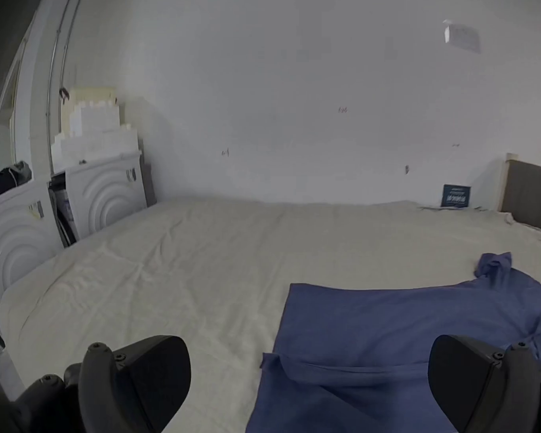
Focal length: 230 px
Prompt: Pixel (176, 298) and pixel (233, 406): which of them is farther from the lens?
Response: pixel (176, 298)

Prompt: Compute the depth of pixel (405, 176) in camera coordinates. Measure in inches. Round it. Digits only.
Response: 38

Prompt: depth from camera for pixel (466, 212)
Measure in inches. Round it. Digits only.
Response: 31

Prompt: How much is the distance from pixel (156, 243) to pixel (116, 228)? Measure in inches. Round it. Digits only.
Response: 15

Prompt: how far past pixel (156, 243) is pixel (116, 228), depth-wise
Measure in inches. Round it. Digits only.
Response: 7

Prompt: How far back from the lens is pixel (393, 157)? Measure in inches. Round it. Digits only.
Response: 38

Prompt: Could you work out the distance between pixel (176, 298) and pixel (393, 157)? Measure in inches. Round it. Digits only.
Response: 42

Prompt: So how far is pixel (405, 176) from pixel (466, 212)? Measure in inches. Round it. Digits only.
Response: 14

